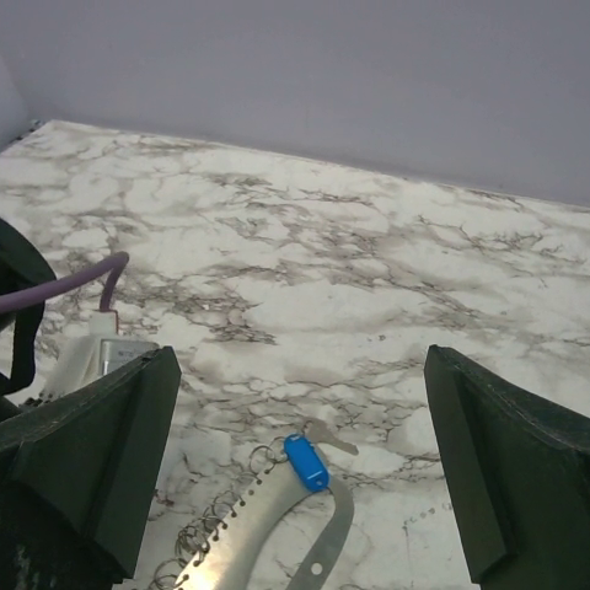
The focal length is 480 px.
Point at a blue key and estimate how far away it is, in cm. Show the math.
Position in the image: (301, 454)
Endpoints: (290, 435), (323, 489)
Span in the image = √((323 − 290)² + (489 − 435)²) = 63 px
Real span ≈ 4.8 cm
Distance = focal length × real span ÷ span in the image = 480 × 4.8 ÷ 63 = 36.6 cm
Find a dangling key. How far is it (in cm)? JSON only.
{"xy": [317, 433], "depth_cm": 40.4}
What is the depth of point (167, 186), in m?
0.662
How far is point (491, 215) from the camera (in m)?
0.605
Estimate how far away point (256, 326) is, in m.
0.485
